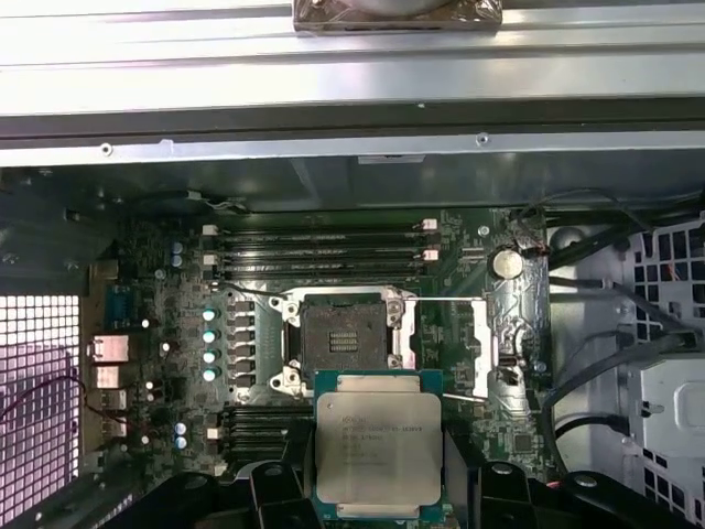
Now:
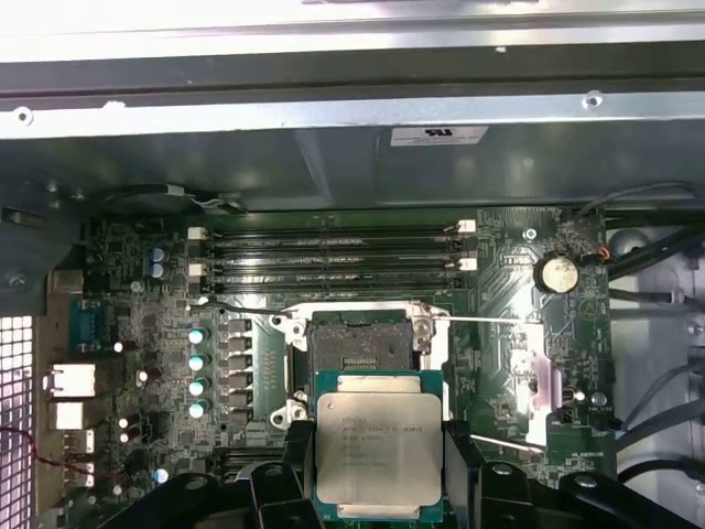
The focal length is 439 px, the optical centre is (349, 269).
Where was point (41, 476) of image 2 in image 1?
[86, 425]
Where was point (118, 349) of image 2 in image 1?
[145, 325]
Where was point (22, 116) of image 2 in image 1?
[105, 149]
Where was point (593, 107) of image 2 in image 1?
[482, 143]
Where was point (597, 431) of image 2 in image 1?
[538, 392]
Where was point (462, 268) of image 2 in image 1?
[425, 258]
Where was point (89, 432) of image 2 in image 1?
[122, 392]
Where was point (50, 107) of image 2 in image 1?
[122, 143]
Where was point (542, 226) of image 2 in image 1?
[494, 224]
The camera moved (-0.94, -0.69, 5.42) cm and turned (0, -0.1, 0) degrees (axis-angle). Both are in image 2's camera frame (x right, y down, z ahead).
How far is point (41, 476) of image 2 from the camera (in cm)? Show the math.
In image 1: (86, 425)
Lens distortion: small
Corrected for the turn = (86, 425) rotated by (0, 0.1, 0) degrees = (87, 425)
Shift in y = 425 − 476 = -51 px
Pixels from centre = 425 − 269 = 156 px
Depth = (focal length × move down − pixels from centre × move ahead) ÷ shift = (439 × (-0.69) − 156 × 5.42) ÷ (-51) = (-302.91 − 845.52) ÷ (-51) = -1148.43 ÷ (-51) = 22.5 cm
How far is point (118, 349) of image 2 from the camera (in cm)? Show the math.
In image 1: (145, 325)
Lens distortion: small
Corrected for the turn = (145, 325) rotated by (0, 0.1, 0) degrees = (146, 325)
Shift in x = 146 − 118 = 28 px
Pixels from centre = 146 − 349 = -203 px
Depth = (focal length × move right − pixels from centre × move ahead) ÷ shift = (439 × (-0.94) − (-203) × 5.42) ÷ 28 = (-412.66 − (-1100.26)) ÷ 28 = 687.6 ÷ 28 = 24.6 cm
